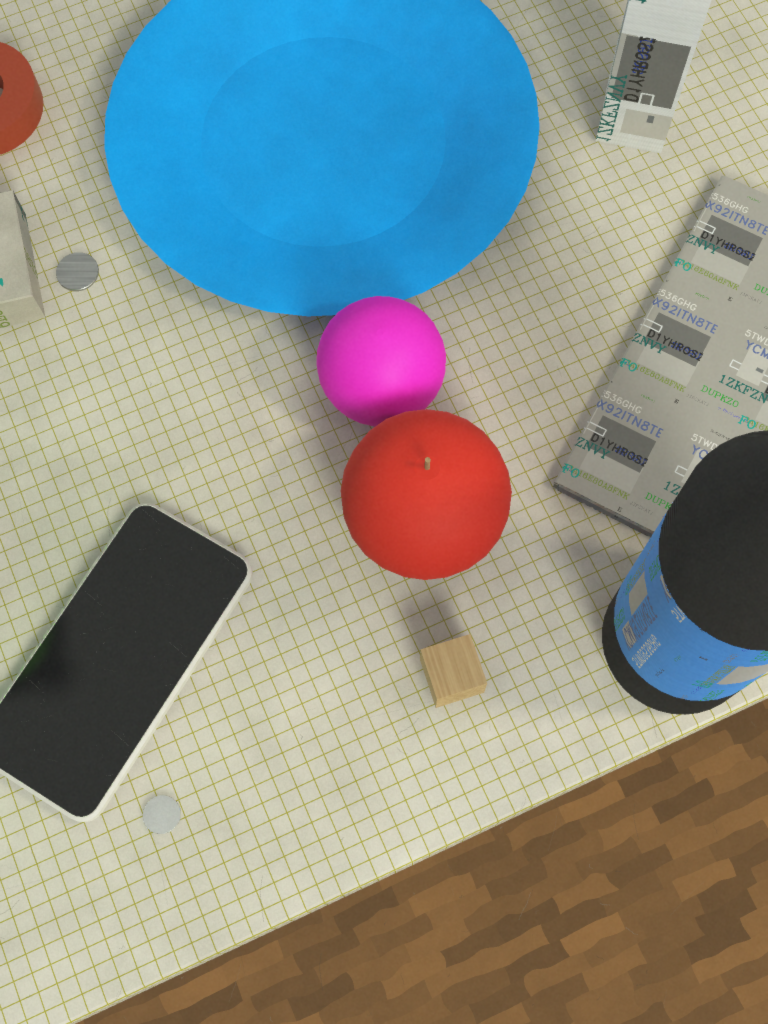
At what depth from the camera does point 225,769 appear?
0.61 meters

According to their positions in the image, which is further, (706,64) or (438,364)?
(706,64)

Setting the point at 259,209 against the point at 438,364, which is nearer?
the point at 438,364

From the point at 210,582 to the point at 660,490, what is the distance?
0.772 ft

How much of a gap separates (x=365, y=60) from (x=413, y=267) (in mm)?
147

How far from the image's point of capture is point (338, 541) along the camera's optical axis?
0.65m

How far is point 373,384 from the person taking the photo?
2.024 feet

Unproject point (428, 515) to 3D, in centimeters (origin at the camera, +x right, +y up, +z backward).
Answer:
(2.1, -0.2, -57.9)

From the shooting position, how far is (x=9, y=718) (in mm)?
617

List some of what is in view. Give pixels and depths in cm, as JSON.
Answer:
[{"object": "coin", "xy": [161, 814], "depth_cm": 60.7}]

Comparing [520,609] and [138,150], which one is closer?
[520,609]

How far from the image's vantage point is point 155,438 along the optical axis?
0.67 m

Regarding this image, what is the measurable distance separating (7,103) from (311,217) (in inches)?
7.36

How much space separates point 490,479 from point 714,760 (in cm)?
96.7

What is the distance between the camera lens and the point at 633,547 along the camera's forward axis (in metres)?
0.65

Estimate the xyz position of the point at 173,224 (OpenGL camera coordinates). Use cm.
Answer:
(-11.7, 15.9, -69.5)

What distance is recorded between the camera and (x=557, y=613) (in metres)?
0.64

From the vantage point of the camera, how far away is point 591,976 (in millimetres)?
1376
